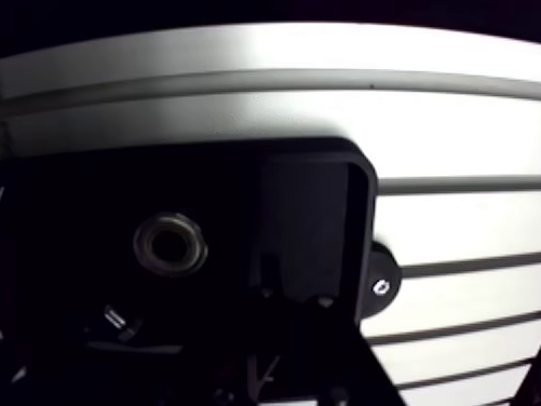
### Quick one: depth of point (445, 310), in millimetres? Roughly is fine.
226 millimetres

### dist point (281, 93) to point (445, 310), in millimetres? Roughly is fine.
159 millimetres

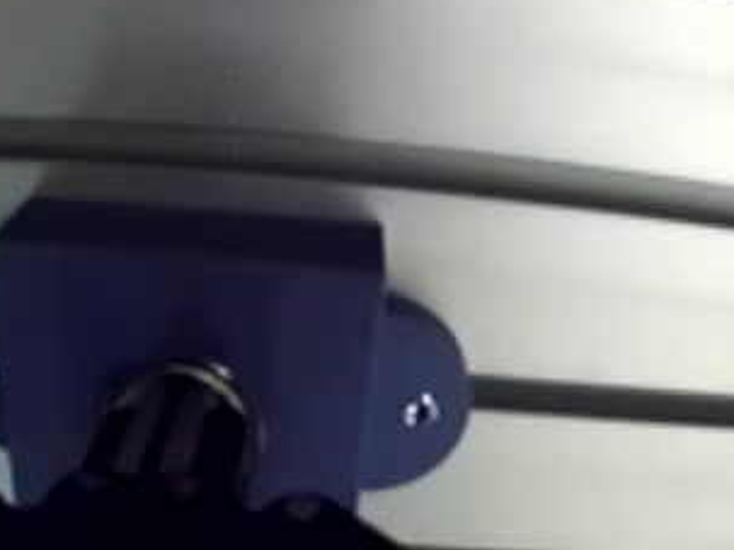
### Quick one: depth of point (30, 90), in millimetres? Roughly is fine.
176 millimetres

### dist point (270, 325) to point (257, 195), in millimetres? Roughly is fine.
30 millimetres

